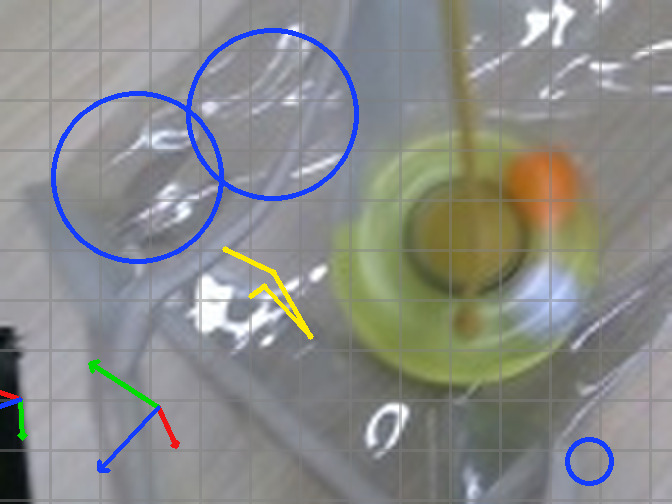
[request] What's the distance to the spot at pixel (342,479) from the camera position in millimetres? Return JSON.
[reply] {"result_mm": 341}
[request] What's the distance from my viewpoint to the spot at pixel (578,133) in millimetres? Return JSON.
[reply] {"result_mm": 372}
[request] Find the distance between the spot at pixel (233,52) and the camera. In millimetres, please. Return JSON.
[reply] {"result_mm": 388}
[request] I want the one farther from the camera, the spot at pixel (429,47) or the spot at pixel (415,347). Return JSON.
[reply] {"result": "spot at pixel (429,47)"}
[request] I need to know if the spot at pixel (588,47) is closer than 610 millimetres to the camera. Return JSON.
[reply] {"result": true}
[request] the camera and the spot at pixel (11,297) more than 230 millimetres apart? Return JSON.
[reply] {"result": true}
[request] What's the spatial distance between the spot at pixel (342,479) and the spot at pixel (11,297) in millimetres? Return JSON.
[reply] {"result_mm": 141}
